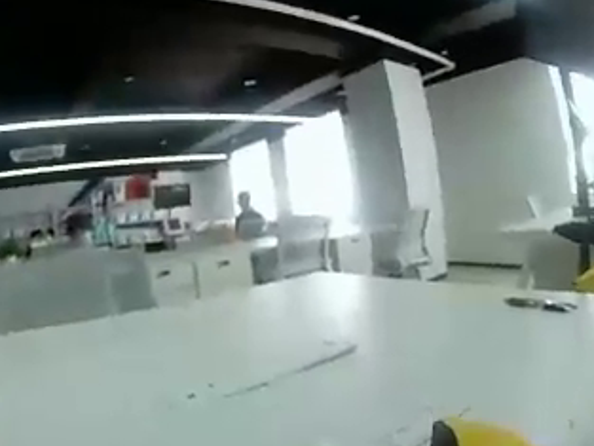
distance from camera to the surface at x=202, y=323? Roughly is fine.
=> I'd say 0.79 m.
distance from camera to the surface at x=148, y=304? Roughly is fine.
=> I'd say 1.01 m.
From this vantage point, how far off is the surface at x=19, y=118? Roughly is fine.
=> Roughly 3.73 m.
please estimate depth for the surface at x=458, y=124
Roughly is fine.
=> About 4.70 m.
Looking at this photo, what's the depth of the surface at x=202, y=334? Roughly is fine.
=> It's roughly 0.70 m from the lens.
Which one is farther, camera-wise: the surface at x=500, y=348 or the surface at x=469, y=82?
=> The surface at x=469, y=82 lies farther out.
